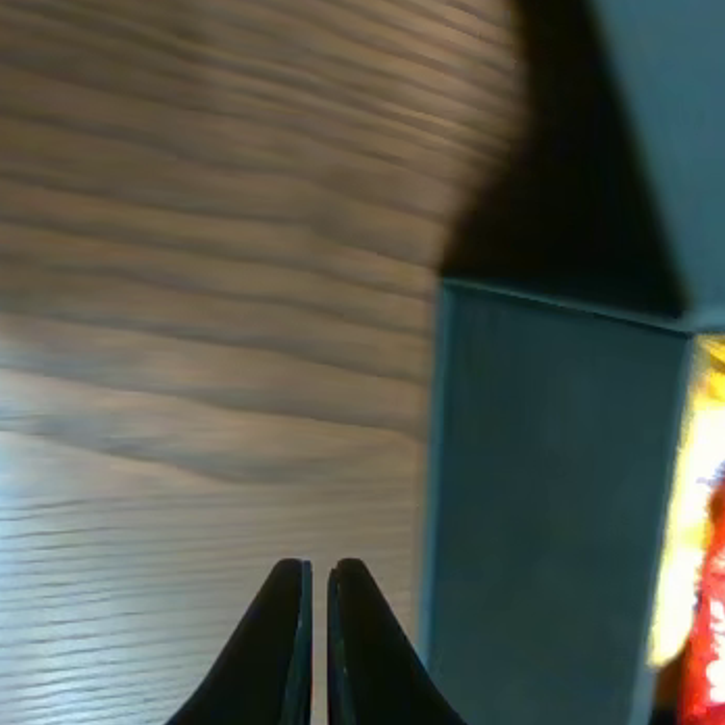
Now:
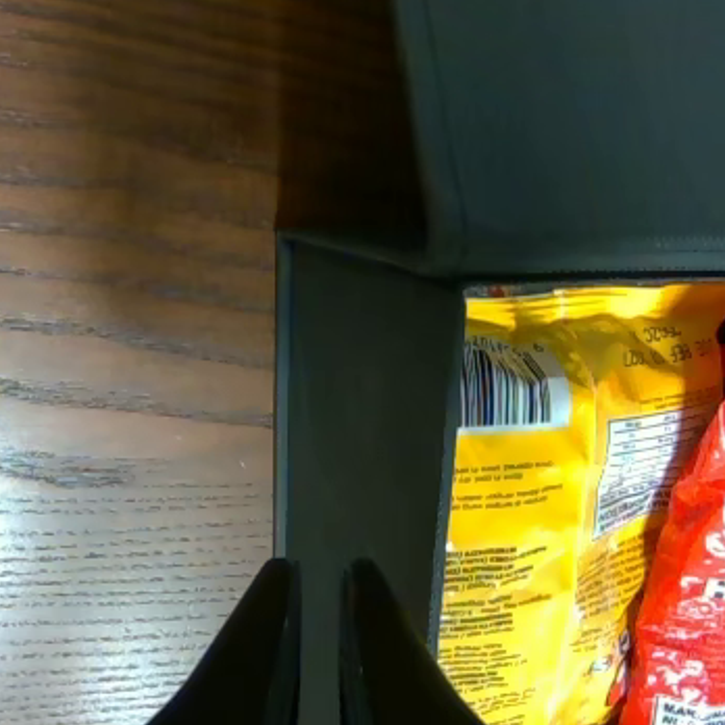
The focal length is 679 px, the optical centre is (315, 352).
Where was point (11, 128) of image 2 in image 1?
[228, 169]
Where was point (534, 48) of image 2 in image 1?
[716, 152]
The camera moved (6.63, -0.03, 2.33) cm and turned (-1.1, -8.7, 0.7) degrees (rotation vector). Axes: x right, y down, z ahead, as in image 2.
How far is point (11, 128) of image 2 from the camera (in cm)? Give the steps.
Match in image 1: (228, 169)
Lens distortion: small
With the camera's turn undone = (228, 169) rotated by (1.1, 8.7, -0.7) degrees = (329, 157)
Parallax in x = 329 - 11 = 318 px
Pixels from centre = 329 - 315 = 14 px
Depth = (focal length * move right - pixels from centre * move ahead) / parallax = (679 * 6.63 - 14 * 2.33) / 318 = (4501.77 - 32.62) / 318 = 4469.15 / 318 = 14.1 cm
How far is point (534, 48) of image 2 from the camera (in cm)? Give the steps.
Match in image 1: (716, 152)
Lens distortion: small
With the camera's turn undone = (716, 152) rotated by (1.1, 8.7, -0.7) degrees = (870, 108)
Parallax in x = 870 - 534 = 336 px
Pixels from centre = 870 - 315 = 555 px
Depth = (focal length * move right - pixels from centre * move ahead) / parallax = (679 * 6.63 - 555 * 2.33) / 336 = (4501.77 - 1293.15) / 336 = 3208.62 / 336 = 9.5 cm
